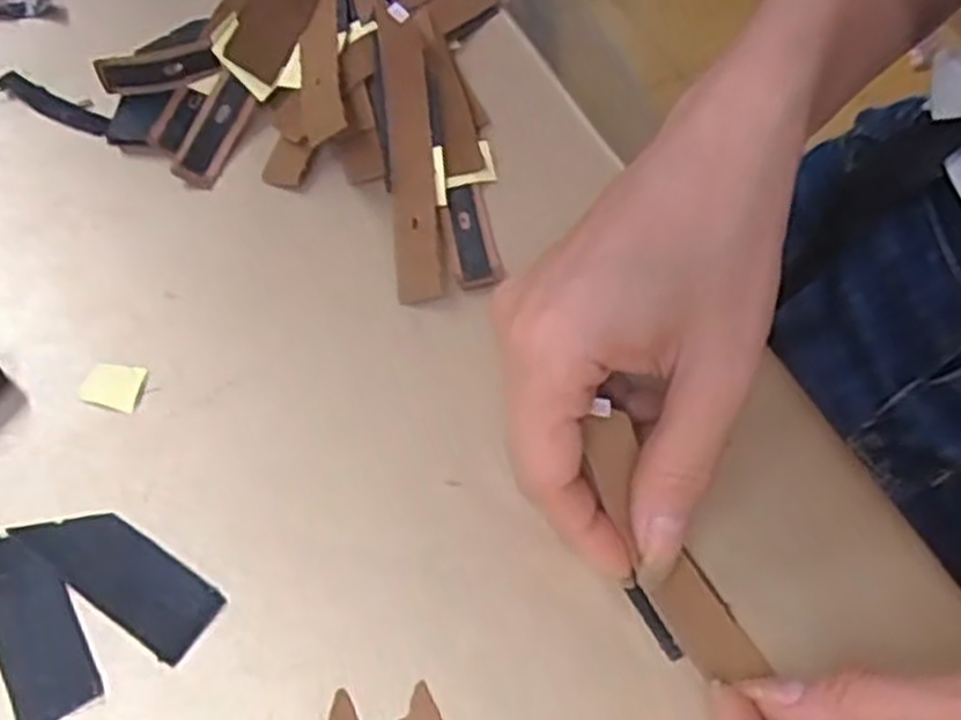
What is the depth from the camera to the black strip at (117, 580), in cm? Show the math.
Edge pixels: (10, 528), (178, 665)
Real size parallel to the image plane ≈ 6.4 cm
Size in the image = √((178 − 10)² + (665 − 528)²) = 217 px
Focal length ≈ 930 px
Distance from the camera = focal length × real size / size in the image = 930 × 6.4 / 217 = 27.4 cm
